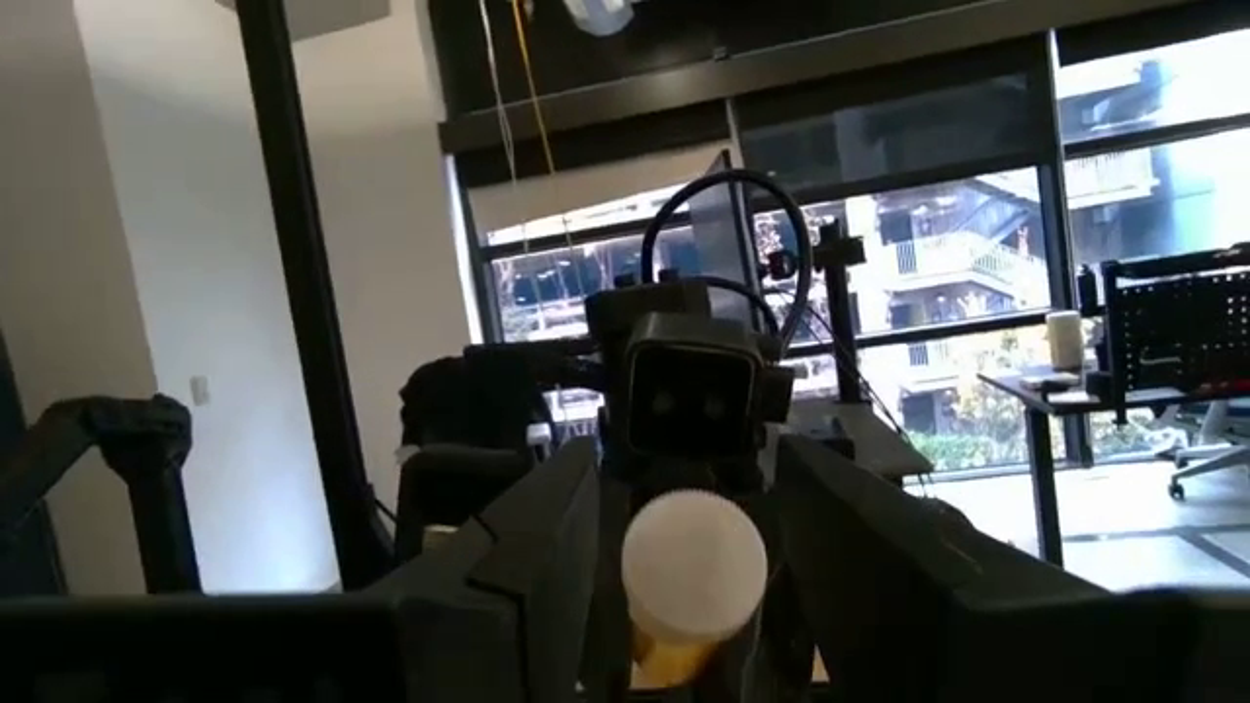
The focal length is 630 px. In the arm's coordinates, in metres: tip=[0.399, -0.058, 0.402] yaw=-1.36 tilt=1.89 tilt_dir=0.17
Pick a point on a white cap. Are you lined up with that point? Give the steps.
White cap: at (694, 569)
Where the gripper would land if lowered vertically: (708, 565)
Error right in the image ≈ -0.003 m
Error up in the image ≈ 0.003 m
Image right, in the arm's axes = (cos(yaw), sin(yaw)) = (cos(-1.36), sin(-1.36)) = (0.209, -0.978)
Image up, in the arm's axes = (-sin(yaw), cos(yaw)) = (0.978, 0.209)
Move = error right · image right + error up · image up = -0.003 · (0.209, -0.978) + 0.003 · (0.978, 0.209) = (0.002, 0.004) m
Target = tip + move = (0.399, -0.058) + (0.002, 0.004) = (0.401, -0.054) m
Length of the move = √(0.002² + 0.004²) = 0.004 m
Lined up (within 0.02 m)? 0.004 < 0.02, so yes
